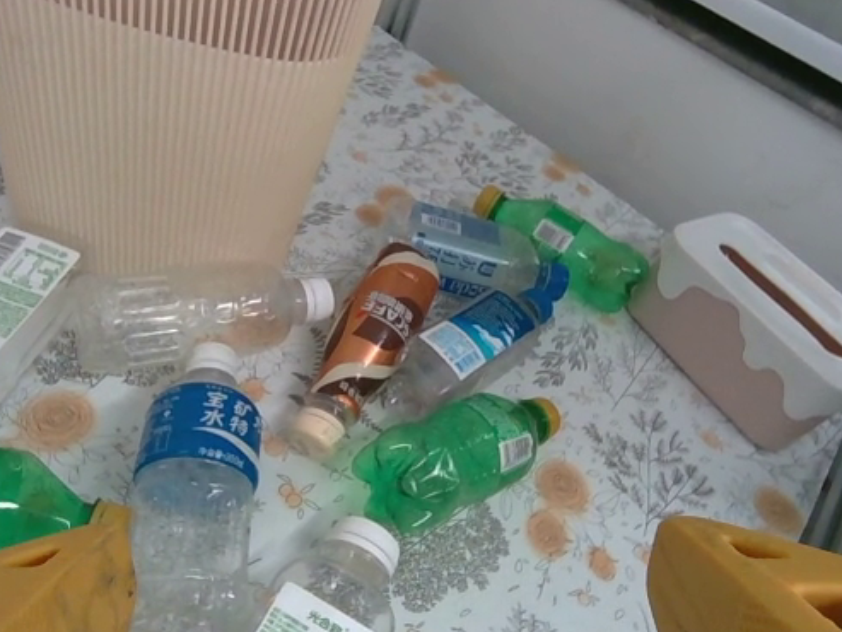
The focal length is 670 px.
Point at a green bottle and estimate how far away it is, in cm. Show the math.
Position in the image: (461, 455)
Edges: (438, 410), (478, 501)
Size in the image = √((478 − 438)² + (501 − 410)²) = 99 px
Actual size ≈ 5.6 cm
Depth = focal length × actual size / size in the image = 670 × 5.6 / 99 = 37.9 cm
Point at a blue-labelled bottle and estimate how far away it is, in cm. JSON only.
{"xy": [197, 441], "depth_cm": 33.7}
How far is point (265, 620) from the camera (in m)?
0.31
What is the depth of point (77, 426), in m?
0.39
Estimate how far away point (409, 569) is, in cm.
38.7
